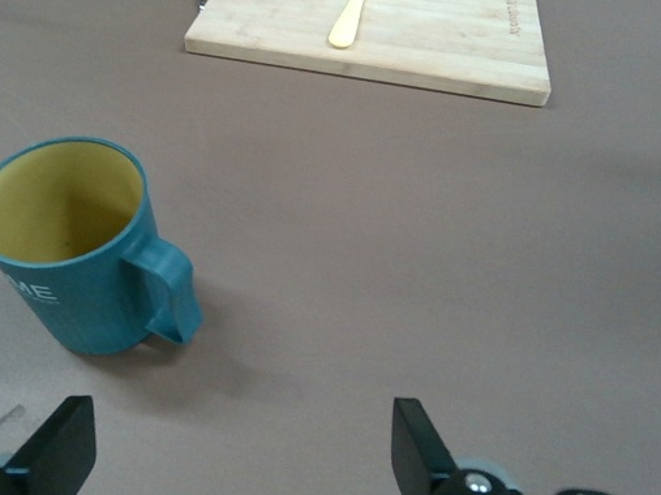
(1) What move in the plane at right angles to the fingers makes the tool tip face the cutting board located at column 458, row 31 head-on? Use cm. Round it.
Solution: 19 centimetres right / 23 centimetres up
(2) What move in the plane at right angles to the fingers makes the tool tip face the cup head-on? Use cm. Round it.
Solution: 11 centimetres left / 6 centimetres up
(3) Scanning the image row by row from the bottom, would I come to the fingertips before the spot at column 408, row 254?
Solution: yes
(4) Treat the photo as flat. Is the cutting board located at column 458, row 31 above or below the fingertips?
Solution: above
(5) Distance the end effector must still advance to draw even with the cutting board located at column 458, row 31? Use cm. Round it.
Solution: 34 centimetres
